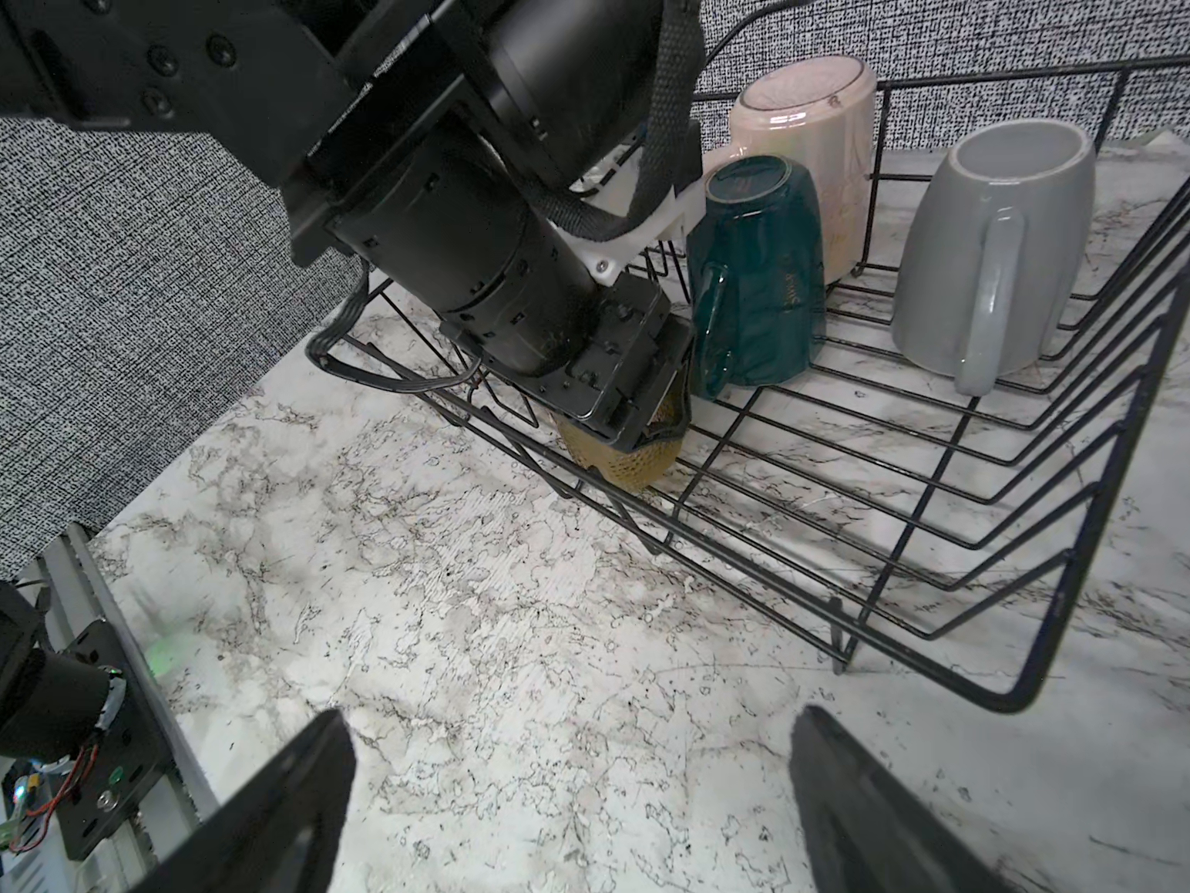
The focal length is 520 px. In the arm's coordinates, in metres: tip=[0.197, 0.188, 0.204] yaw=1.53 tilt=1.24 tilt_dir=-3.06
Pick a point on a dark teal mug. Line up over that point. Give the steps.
Dark teal mug: at (760, 271)
Going straight down, the gripper lands at: (710, 867)
Offset right in the picture: about 0.089 m
Offset up in the picture: about 0.238 m
Picture right, in the arm's axes = (cos(yaw), sin(yaw)) = (cos(1.53), sin(1.53)) = (0.041, 0.999)
Picture up, in the arm's axes = (-sin(yaw), cos(yaw)) = (-0.999, 0.041)
Move = offset right * picture right + offset up * picture up = 0.089 * (0.041, 0.999) + 0.238 * (-0.999, 0.041) = (-0.234, 0.099) m
Target = tip + move = (0.197, 0.188) + (-0.234, 0.099) = (-0.037, 0.287) m
Distance to move = sqrt((-0.234)^2 + 0.099^2) = 0.254 m
Lined up before moving (within 0.02 m)? 0.254 >= 0.02, so no
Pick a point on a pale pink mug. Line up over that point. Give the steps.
Pale pink mug: at (811, 134)
Going straight down, the gripper lands at: (710, 867)
Offset right in the picture: about 0.138 m
Offset up in the picture: about 0.305 m
Picture right, in the arm's axes = (cos(yaw), sin(yaw)) = (cos(1.53), sin(1.53)) = (0.041, 0.999)
Picture up, in the arm's axes = (-sin(yaw), cos(yaw)) = (-0.999, 0.041)
Move = offset right * picture right + offset up * picture up = 0.138 * (0.041, 0.999) + 0.305 * (-0.999, 0.041) = (-0.299, 0.150) m
Target = tip + move = (0.197, 0.188) + (-0.299, 0.150) = (-0.102, 0.338) m
Distance to move = sqrt((-0.299)^2 + 0.150^2) = 0.335 m
Lined up before moving (within 0.02 m)? 0.335 >= 0.02, so no
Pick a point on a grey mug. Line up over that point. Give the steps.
Grey mug: at (988, 234)
Going straight down, the gripper lands at: (710, 867)
Offset right in the picture: about 0.186 m
Offset up in the picture: about 0.205 m
Picture right, in the arm's axes = (cos(yaw), sin(yaw)) = (cos(1.53), sin(1.53)) = (0.041, 0.999)
Picture up, in the arm's axes = (-sin(yaw), cos(yaw)) = (-0.999, 0.041)
Move = offset right * picture right + offset up * picture up = 0.186 * (0.041, 0.999) + 0.205 * (-0.999, 0.041) = (-0.197, 0.194) m
Target = tip + move = (0.197, 0.188) + (-0.197, 0.194) = (0.000, 0.382) m
Distance to move = sqrt((-0.197)^2 + 0.194^2) = 0.276 m
Lined up before moving (within 0.02 m)? 0.276 >= 0.02, so no
